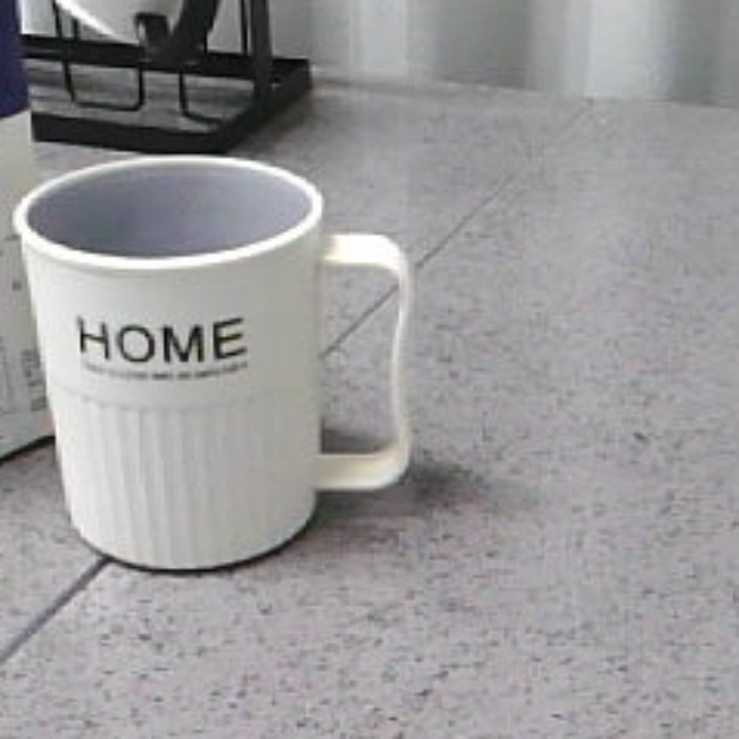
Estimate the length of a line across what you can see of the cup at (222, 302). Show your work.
True span ≈ 11.6 cm
Opposite edges: (197, 160), (268, 552)
Apparent span = √((268 - 197)² + (552 - 160)²) = 398 px
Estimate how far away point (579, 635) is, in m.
0.411
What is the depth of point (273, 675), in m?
0.400
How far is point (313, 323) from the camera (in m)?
0.422
